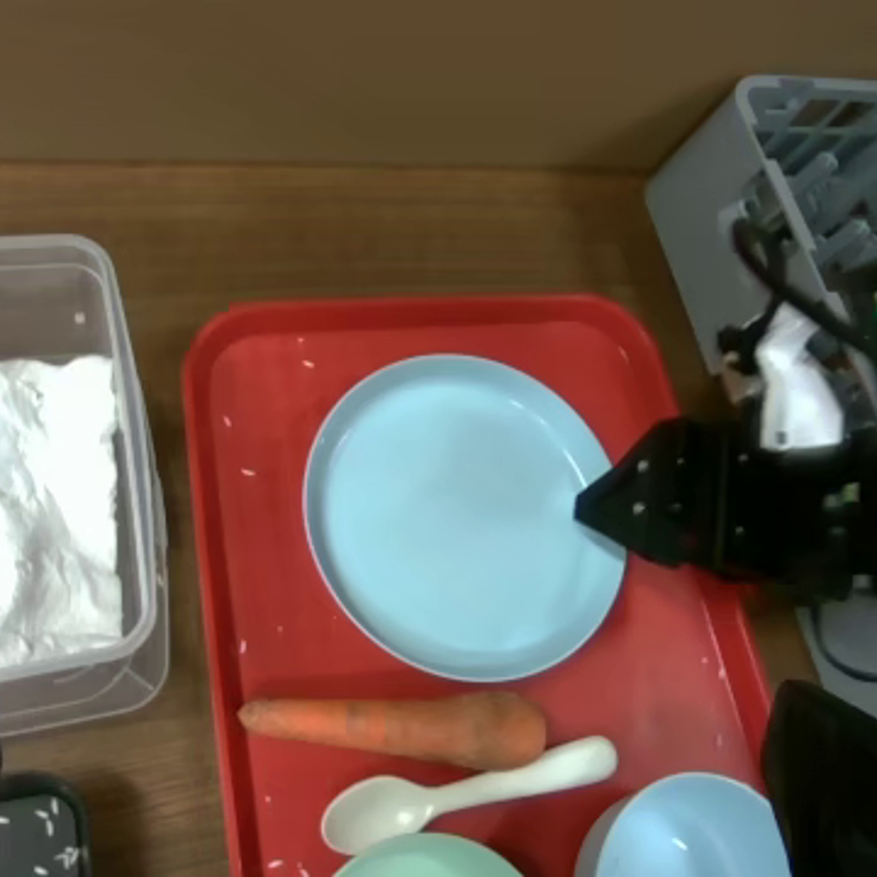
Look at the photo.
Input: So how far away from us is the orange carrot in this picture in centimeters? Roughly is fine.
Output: about 37 cm
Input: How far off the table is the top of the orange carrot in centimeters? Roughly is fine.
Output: about 4 cm
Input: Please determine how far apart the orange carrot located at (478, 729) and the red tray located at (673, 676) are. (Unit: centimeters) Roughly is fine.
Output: about 14 cm
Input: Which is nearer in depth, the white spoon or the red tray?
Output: the white spoon
